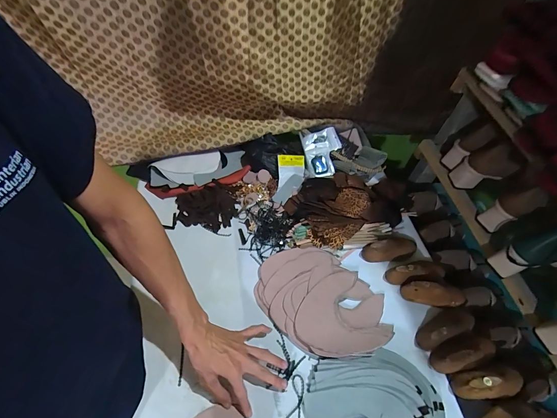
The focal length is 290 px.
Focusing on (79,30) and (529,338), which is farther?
(529,338)

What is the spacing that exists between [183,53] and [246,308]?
575 millimetres

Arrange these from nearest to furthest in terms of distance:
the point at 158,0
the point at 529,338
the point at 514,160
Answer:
the point at 158,0
the point at 514,160
the point at 529,338

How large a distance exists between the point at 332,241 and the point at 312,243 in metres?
0.045

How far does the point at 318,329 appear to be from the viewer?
1.864 feet

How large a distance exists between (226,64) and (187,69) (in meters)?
0.092

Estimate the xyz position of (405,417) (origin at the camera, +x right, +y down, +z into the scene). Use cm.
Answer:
(19.8, 32.5, 45.5)

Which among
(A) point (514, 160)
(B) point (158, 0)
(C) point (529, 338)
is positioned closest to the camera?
(B) point (158, 0)

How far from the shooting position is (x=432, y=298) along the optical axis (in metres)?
0.619

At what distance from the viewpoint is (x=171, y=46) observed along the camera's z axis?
0.620m

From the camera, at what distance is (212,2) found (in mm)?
561

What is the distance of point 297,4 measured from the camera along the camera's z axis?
58.6cm

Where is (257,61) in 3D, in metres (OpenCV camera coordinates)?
(-0.050, -0.354, 0.673)

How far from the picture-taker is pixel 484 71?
50.6 cm

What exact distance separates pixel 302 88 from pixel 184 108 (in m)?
0.332

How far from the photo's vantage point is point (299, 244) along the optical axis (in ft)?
2.225

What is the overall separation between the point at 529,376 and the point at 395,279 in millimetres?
316

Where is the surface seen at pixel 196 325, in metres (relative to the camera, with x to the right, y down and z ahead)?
(-0.132, 0.187, 0.462)

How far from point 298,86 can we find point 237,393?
693mm

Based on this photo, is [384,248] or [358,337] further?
[384,248]

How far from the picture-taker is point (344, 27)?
25.78 inches

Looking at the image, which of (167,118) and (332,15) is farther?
(167,118)

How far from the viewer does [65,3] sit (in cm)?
53.5
